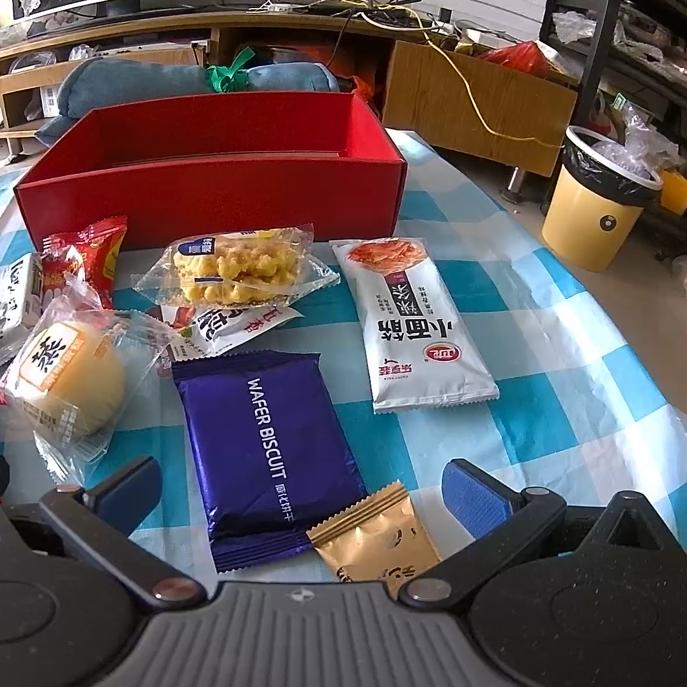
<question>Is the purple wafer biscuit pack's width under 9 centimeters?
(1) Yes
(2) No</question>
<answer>(1) Yes</answer>
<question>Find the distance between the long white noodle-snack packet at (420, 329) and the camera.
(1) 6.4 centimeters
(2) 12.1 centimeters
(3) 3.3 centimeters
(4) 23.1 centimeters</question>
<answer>(4) 23.1 centimeters</answer>
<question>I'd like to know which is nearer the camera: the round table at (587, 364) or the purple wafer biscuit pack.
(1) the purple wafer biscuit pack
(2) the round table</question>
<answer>(1) the purple wafer biscuit pack</answer>
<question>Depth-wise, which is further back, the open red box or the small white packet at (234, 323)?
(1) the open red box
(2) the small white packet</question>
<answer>(1) the open red box</answer>
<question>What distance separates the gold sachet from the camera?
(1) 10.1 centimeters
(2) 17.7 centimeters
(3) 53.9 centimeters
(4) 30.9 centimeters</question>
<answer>(2) 17.7 centimeters</answer>
